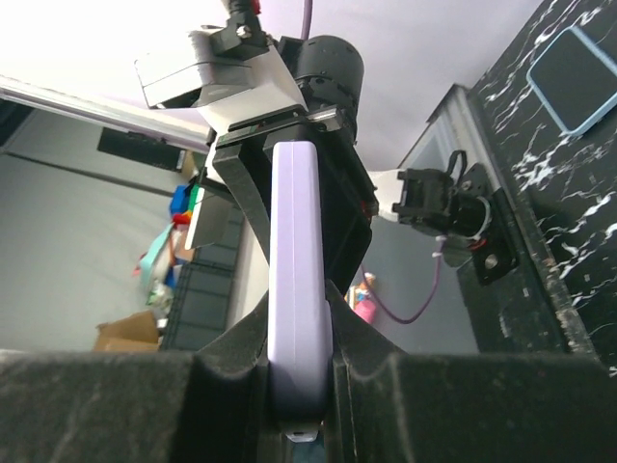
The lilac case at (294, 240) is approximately 12 mm in width.
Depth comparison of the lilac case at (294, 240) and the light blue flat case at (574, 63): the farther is the light blue flat case.
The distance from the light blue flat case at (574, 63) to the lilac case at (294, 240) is 544 mm.
